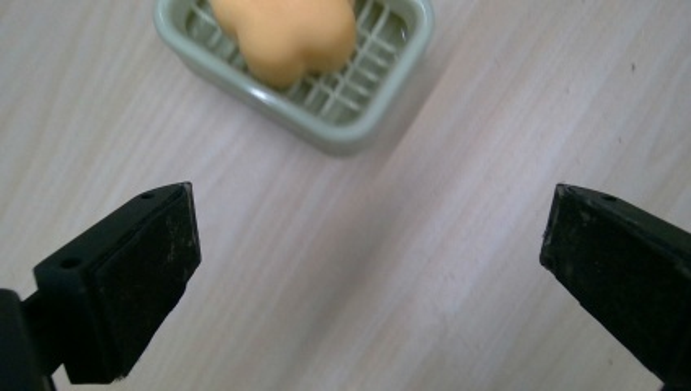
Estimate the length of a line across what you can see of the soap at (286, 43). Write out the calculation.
Real size: about 4.9 cm
Endpoints: (235, 43), (354, 43)
Size in the image = 354 - 235 = 119 px
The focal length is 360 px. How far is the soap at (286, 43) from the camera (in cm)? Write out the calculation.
Depth = focal length * real size / size in the image = 360 * 4.9 / 119 = 14.8 cm
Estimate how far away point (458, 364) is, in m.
0.184
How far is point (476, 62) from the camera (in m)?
0.193
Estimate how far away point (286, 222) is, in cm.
19.0
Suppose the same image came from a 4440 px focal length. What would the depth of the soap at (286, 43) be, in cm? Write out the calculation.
Depth = focal length * real size / size in the image = 4440 * 4.9 / 119 = 182.8 cm
